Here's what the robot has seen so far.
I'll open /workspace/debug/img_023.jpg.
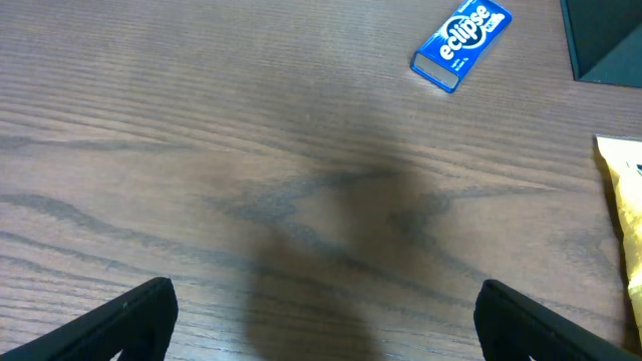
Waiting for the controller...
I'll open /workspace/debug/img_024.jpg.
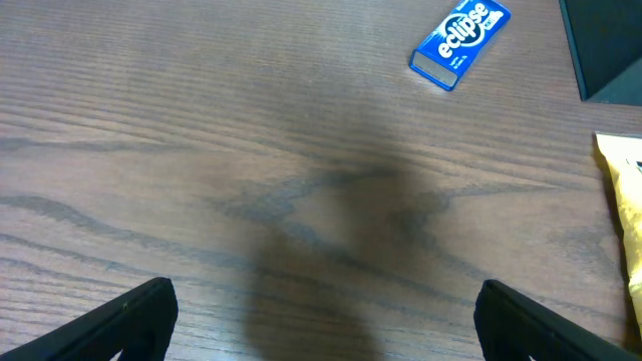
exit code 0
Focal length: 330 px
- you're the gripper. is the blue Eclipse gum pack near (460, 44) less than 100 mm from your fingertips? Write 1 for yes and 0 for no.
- 0
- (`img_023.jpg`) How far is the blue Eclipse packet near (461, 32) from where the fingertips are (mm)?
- About 223 mm.
